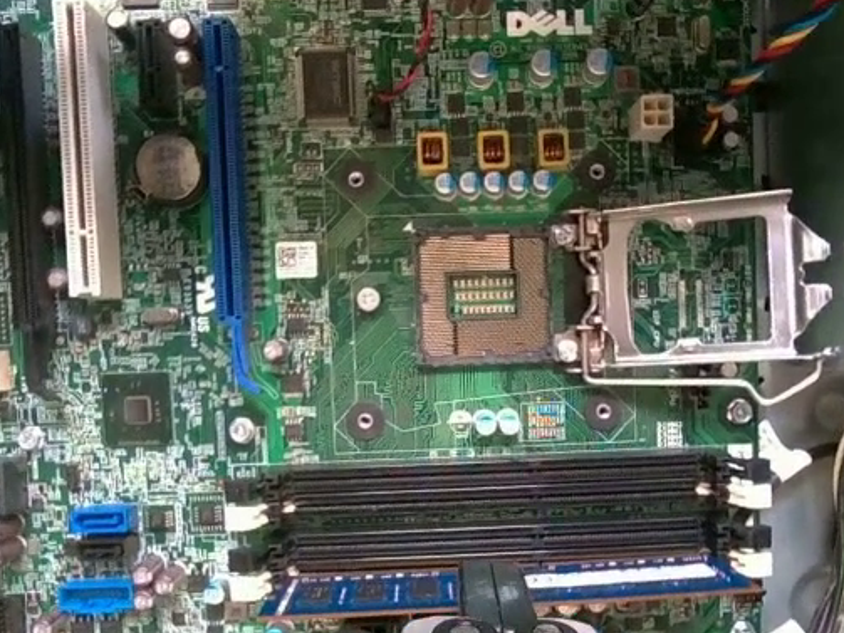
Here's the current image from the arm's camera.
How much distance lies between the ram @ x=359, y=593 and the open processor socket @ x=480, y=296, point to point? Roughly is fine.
About 4 inches apart.

